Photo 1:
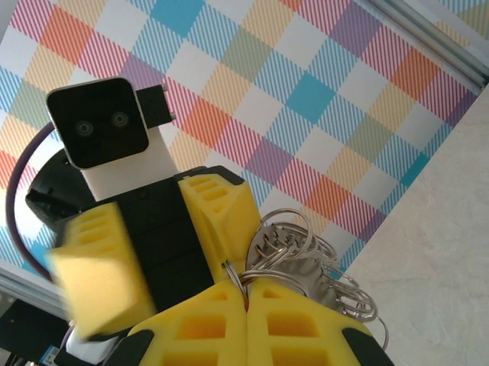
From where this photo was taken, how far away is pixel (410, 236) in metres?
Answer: 0.598 m.
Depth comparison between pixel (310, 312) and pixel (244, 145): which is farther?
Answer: Pixel (244, 145).
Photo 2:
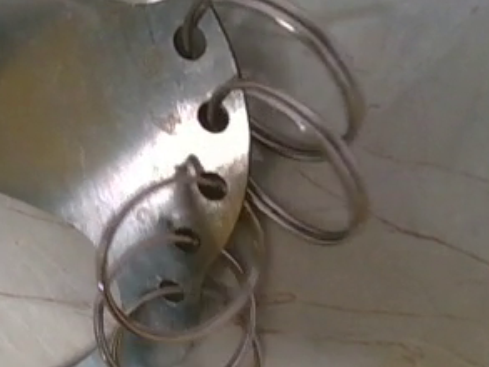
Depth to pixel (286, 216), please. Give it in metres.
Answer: 0.086 m.
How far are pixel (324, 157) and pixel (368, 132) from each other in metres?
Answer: 0.006 m.
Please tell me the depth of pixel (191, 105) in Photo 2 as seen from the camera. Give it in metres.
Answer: 0.085 m.
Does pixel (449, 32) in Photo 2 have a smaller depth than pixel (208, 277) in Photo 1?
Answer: Yes.
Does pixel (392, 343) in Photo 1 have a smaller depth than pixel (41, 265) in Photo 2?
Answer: No.
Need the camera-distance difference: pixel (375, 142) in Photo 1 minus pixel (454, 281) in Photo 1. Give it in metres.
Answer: 0.253 m.
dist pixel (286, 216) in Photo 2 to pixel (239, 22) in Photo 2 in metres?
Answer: 0.025 m.
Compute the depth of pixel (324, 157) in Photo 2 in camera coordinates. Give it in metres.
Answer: 0.082 m.
